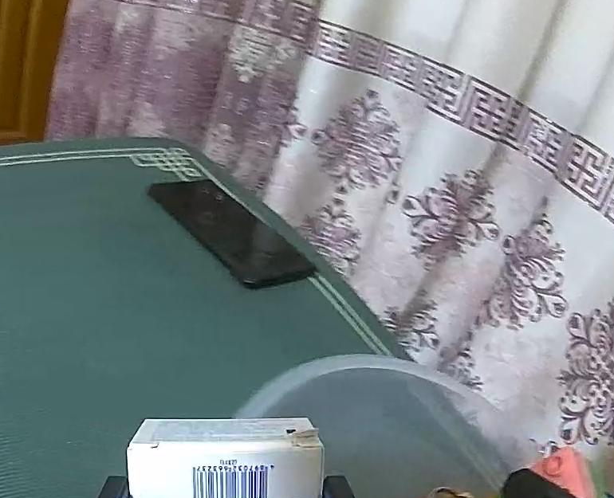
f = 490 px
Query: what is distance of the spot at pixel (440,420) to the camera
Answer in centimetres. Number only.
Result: 29.3
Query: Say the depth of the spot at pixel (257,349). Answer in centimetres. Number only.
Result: 31.3
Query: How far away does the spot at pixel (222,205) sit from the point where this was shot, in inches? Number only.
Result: 18.2
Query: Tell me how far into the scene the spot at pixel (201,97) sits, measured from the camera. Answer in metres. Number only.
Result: 0.583
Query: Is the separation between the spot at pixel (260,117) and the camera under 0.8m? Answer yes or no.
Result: Yes.
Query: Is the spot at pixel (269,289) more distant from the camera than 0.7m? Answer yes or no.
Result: No.
